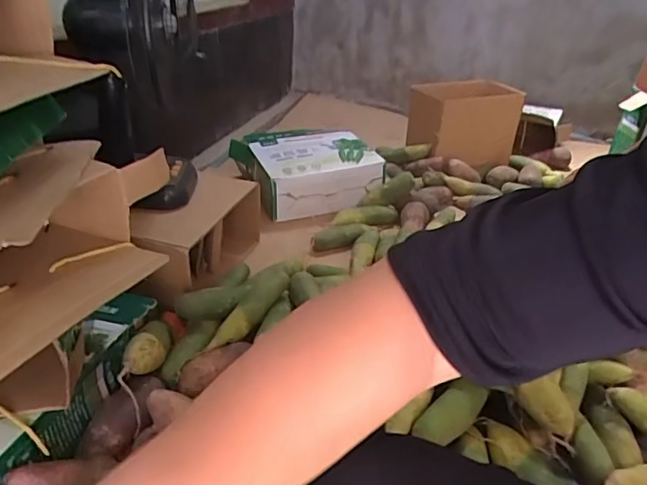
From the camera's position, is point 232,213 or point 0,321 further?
point 232,213

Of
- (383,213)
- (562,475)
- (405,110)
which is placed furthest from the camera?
(405,110)

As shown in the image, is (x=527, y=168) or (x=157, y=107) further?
(x=527, y=168)

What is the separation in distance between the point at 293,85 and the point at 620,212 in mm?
2504

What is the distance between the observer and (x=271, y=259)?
57.17 inches

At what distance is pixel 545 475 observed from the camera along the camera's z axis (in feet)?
2.49

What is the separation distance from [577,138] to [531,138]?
464 millimetres

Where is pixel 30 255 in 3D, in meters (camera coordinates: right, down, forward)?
(-0.420, 0.019, 0.738)

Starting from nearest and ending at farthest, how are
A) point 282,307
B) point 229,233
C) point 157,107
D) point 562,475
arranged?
1. point 562,475
2. point 282,307
3. point 157,107
4. point 229,233

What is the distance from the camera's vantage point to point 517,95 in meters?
1.91

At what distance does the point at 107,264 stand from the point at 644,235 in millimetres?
729

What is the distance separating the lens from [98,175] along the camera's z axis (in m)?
0.75

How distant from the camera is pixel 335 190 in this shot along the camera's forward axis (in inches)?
60.46

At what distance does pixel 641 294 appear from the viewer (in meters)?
0.22

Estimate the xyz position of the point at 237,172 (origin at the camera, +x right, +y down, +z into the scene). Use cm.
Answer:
(-28.6, -23.4, 170.5)

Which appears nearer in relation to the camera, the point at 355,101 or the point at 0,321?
the point at 0,321

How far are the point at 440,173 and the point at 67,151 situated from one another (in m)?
1.18

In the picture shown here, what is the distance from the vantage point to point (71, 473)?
0.68 meters

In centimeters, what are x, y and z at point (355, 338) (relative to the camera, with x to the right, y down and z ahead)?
(1.5, 4.6, 24.5)

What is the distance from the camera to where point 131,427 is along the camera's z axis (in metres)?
0.79

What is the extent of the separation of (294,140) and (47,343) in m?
1.19

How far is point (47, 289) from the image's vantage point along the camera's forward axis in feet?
2.37

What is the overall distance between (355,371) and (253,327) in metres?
0.76
